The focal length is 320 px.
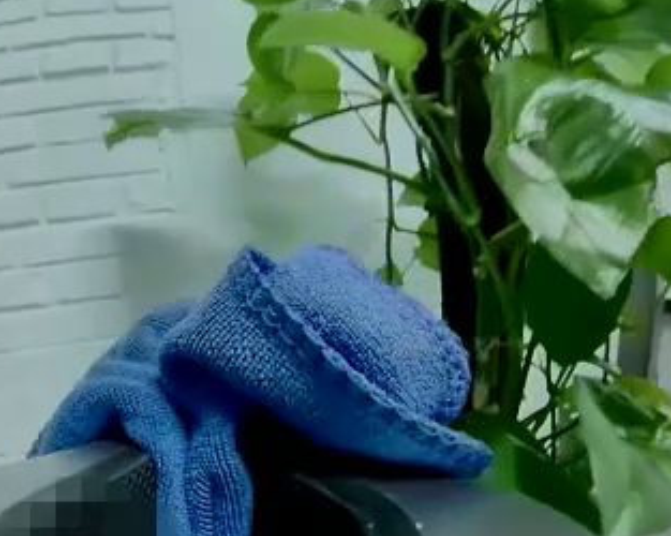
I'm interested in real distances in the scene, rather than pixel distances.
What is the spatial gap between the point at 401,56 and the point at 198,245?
0.414 m

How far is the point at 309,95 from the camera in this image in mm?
423

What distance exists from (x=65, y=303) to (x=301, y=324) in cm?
50.5

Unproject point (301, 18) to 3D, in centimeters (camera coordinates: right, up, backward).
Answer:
(-1.1, 16.5, -18.8)

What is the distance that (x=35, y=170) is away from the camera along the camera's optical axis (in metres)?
0.347

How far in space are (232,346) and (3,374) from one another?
1.861 ft

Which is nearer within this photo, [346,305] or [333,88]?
[346,305]

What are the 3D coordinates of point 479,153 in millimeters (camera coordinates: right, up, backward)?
(138, 104, -308)

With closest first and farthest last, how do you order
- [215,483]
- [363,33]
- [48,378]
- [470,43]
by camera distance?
[215,483] → [363,33] → [470,43] → [48,378]

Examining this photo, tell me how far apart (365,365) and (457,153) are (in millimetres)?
280

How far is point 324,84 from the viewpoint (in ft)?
1.465

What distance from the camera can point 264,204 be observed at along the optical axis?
22.25 inches

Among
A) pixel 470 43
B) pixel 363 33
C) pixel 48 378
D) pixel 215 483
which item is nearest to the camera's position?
pixel 215 483

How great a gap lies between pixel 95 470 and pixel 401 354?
0.271 feet

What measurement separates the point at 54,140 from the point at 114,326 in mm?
330

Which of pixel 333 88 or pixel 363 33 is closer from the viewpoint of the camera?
pixel 363 33

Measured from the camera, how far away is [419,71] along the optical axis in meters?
0.317

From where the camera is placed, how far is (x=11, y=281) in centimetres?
33.1

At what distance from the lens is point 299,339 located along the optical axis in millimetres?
77

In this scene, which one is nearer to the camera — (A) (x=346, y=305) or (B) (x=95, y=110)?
(A) (x=346, y=305)

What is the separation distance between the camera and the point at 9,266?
329 mm

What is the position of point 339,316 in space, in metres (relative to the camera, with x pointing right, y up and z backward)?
(0.001, -0.012, -0.084)

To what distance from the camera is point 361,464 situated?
83mm
